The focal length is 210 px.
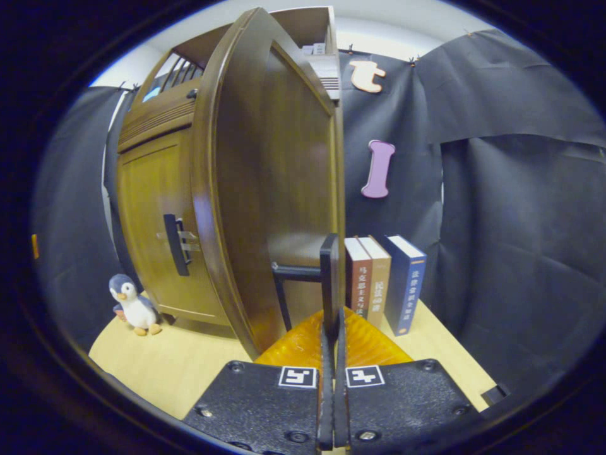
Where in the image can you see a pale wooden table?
(179, 366)

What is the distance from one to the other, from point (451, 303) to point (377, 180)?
78.3 cm

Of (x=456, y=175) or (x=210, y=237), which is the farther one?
(x=456, y=175)

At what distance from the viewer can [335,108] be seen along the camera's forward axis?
295mm

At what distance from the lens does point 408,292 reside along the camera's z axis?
0.39 meters

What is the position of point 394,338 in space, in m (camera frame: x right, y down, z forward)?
(0.232, 0.338, 0.423)

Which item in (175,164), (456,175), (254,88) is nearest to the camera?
(254,88)

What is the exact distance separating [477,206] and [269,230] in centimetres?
82.2

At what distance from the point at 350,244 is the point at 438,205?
29.11 inches

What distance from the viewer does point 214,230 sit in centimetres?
9.3

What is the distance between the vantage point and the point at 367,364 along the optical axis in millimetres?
70

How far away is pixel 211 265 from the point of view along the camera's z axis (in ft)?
0.31

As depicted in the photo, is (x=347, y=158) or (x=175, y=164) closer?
(x=175, y=164)

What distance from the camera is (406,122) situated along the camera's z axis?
0.81 m

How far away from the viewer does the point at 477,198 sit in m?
0.56

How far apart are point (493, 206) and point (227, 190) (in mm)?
802

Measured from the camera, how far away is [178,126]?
0.992 ft

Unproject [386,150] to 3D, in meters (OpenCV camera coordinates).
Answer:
(0.374, -0.412, 0.823)
